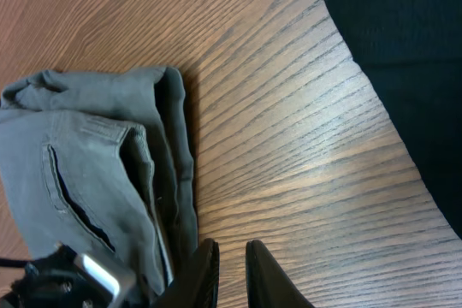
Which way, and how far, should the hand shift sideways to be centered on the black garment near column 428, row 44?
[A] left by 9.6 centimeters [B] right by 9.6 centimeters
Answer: B
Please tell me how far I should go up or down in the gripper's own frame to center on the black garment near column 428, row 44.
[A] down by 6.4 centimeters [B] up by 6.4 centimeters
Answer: B
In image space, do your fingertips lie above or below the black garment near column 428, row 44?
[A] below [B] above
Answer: A
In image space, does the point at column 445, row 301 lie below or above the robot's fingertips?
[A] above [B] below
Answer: B
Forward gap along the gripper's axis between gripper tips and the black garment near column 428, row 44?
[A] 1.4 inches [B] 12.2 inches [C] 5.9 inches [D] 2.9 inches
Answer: D
